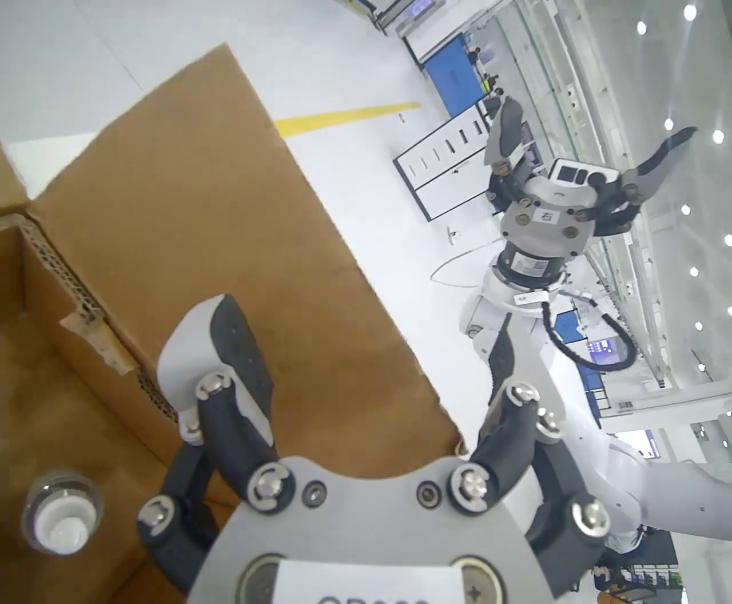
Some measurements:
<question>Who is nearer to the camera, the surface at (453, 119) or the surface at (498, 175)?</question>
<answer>surface at (498, 175)</answer>
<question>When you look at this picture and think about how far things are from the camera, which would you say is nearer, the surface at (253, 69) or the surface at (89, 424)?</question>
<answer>surface at (89, 424)</answer>
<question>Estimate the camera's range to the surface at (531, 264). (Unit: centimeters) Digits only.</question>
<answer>25.2</answer>
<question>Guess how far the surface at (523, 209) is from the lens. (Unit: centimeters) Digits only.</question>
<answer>22.9</answer>
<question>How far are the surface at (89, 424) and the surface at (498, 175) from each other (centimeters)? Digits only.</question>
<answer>39.9</answer>
